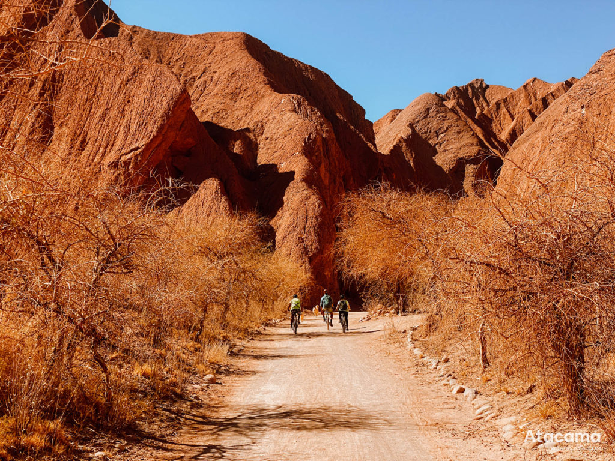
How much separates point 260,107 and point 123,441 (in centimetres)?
5488

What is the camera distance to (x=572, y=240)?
5.68 m

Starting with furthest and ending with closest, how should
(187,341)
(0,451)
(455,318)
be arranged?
(187,341), (455,318), (0,451)

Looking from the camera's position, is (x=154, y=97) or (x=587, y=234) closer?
(x=587, y=234)

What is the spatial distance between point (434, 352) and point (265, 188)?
132 feet

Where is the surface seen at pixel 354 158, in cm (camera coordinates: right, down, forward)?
(661, -1020, 6712)

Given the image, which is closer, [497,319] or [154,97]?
[497,319]

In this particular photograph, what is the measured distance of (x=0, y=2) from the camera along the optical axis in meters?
3.40

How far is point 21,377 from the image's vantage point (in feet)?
17.8

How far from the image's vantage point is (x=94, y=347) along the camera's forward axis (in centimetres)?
632

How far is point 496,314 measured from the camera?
614 cm

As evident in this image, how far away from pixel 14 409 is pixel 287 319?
2873 centimetres

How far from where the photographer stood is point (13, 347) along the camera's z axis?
5.80 m

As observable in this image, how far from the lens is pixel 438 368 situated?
10883 mm

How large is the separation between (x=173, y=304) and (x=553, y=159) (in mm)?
7600

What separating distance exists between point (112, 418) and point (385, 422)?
3.92 m

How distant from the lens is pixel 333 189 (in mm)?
54719

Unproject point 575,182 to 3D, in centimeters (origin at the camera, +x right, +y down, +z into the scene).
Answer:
(331, -60, 585)

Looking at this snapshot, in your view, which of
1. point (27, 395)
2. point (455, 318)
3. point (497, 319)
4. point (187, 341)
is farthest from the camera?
point (187, 341)

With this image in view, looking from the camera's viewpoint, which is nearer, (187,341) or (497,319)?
(497,319)

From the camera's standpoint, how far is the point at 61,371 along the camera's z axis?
6055 mm

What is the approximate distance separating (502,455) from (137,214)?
6.61 meters

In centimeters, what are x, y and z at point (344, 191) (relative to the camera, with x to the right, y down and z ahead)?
(454, -484, 5812)
